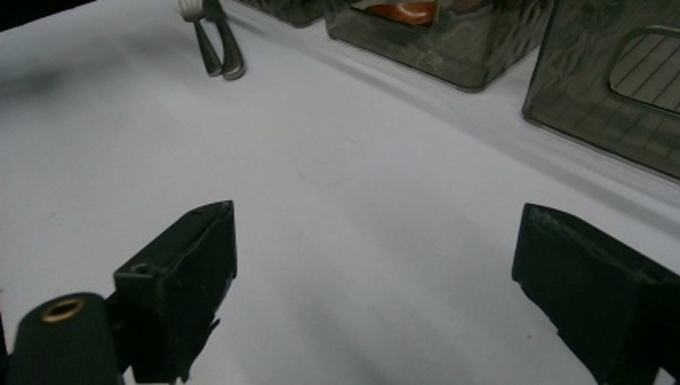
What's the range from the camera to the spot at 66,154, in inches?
9.4
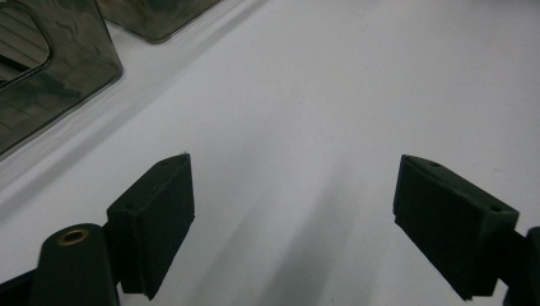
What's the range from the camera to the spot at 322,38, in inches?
8.9
